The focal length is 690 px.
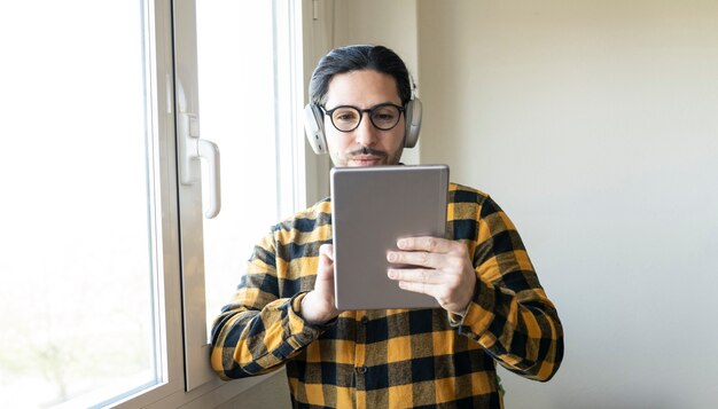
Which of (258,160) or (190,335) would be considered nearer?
(190,335)

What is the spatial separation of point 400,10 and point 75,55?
1.33 m

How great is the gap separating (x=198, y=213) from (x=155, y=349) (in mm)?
262

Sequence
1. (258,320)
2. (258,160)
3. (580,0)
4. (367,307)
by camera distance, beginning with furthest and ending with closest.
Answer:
(580,0)
(258,160)
(258,320)
(367,307)

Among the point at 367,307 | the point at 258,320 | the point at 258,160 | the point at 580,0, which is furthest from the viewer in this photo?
the point at 580,0

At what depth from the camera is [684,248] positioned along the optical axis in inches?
79.0

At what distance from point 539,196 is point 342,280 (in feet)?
4.29

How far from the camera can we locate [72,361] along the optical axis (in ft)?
3.39

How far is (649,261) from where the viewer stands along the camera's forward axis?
2.04 m

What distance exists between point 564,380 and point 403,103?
1.24m

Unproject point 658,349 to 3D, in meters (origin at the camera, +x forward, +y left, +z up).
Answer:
(2.03, -0.88, -0.43)

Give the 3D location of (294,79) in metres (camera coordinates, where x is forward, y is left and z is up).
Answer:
(1.87, 0.18, 0.34)

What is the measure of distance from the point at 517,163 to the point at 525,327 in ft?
3.72

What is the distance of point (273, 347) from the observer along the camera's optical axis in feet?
3.83

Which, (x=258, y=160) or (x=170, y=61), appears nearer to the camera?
(x=170, y=61)

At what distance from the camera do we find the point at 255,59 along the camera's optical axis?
1.70 m

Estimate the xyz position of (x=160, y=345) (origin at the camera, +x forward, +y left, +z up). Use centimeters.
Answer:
(123, 35, -25)

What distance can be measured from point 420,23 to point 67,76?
1.43 meters

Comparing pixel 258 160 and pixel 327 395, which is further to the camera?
pixel 258 160

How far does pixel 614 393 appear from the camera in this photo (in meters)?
2.08

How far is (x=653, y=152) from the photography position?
2.02 m

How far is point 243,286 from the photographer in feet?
4.30

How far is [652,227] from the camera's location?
6.67ft
